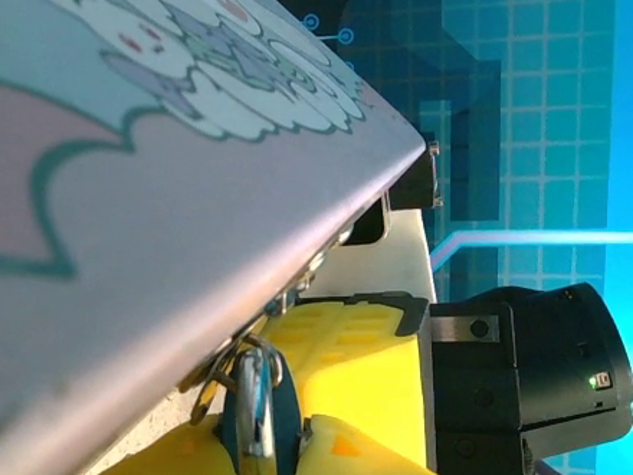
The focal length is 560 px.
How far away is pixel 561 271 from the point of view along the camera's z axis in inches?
25.18

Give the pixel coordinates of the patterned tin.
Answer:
[16, 190]

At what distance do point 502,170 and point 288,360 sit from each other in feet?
1.833

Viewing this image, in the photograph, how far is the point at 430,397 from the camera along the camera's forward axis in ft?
0.512

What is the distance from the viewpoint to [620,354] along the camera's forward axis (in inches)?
9.45

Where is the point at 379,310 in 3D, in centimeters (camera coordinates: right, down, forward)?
(1.8, 2.2, 16.8)

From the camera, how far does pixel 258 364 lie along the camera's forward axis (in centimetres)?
8.0

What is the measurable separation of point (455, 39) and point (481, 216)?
196 millimetres

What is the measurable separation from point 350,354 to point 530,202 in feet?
1.829

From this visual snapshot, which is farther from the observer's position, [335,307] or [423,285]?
[423,285]

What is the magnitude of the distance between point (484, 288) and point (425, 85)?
0.776 feet

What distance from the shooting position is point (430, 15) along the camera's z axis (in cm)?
63.2

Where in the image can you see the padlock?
(256, 399)

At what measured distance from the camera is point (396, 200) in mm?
207

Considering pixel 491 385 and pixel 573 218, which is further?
pixel 573 218

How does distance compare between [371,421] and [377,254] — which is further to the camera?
[377,254]

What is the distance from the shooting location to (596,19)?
0.614m

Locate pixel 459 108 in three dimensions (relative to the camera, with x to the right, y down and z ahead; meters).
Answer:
(0.156, -0.142, 0.637)

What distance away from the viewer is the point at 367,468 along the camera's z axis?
2.90 inches
